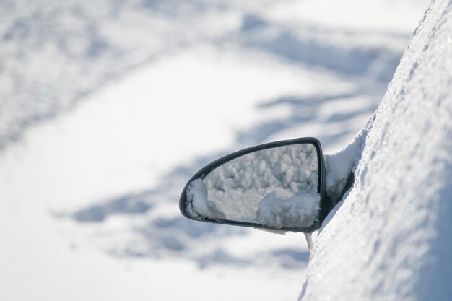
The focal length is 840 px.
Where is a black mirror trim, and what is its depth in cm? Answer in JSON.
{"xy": [254, 149], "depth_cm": 124.4}
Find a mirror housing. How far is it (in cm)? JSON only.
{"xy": [267, 198], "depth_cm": 120.9}
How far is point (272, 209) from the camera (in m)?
1.21
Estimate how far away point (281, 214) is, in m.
1.21
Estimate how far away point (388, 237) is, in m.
0.88
